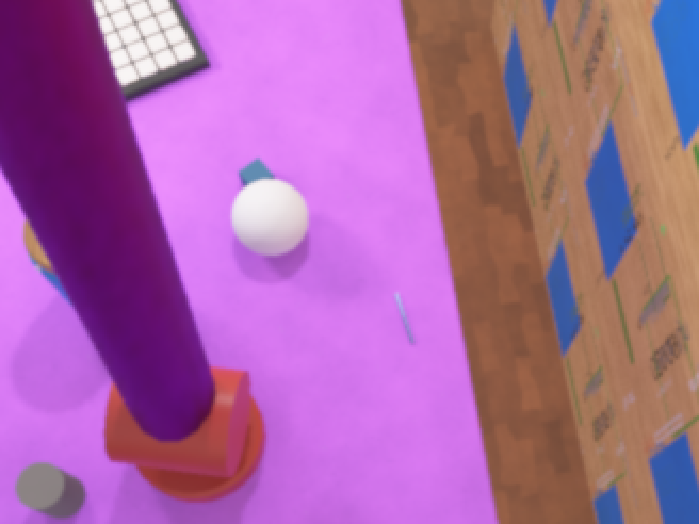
(1) I'm wondering how far the ball seen at (269, 218) is from the cylinder seen at (50, 490).
a) 5.6 inches
b) 4.0 inches
c) 7.9 inches
d) 11.1 inches
Solution: d)
(2) Is the cylinder seen at (50, 490) nearer than 73 inches to the camera or not?
a) No
b) Yes
Solution: b)
(3) How much distance separates the camera from the ball seen at (269, 218)?
a) 36.4 inches
b) 66.4 inches
c) 121.4 inches
d) 19.9 inches
Solution: a)
